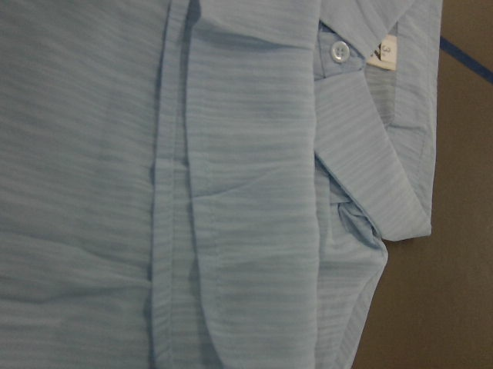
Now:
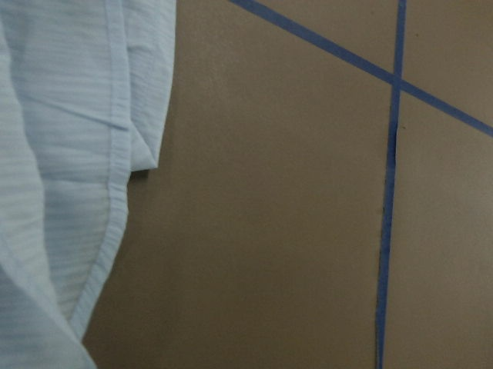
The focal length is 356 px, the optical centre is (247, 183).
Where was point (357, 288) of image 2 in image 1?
out of view
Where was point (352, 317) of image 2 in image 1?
out of view
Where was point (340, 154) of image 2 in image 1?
out of view
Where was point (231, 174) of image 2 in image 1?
[477, 234]
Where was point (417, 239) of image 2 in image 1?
out of view
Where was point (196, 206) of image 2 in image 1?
[456, 263]
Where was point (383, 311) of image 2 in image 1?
out of view
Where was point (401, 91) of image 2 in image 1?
out of view
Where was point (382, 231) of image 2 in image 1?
out of view
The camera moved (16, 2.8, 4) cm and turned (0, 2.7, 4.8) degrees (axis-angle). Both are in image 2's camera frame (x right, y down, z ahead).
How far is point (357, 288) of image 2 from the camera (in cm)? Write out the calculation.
Same point in image 1: out of view, so can't triangulate
Depth ≈ 24.6 cm
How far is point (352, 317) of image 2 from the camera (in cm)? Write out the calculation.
Same point in image 1: out of view, so can't triangulate
Depth ≈ 24.1 cm
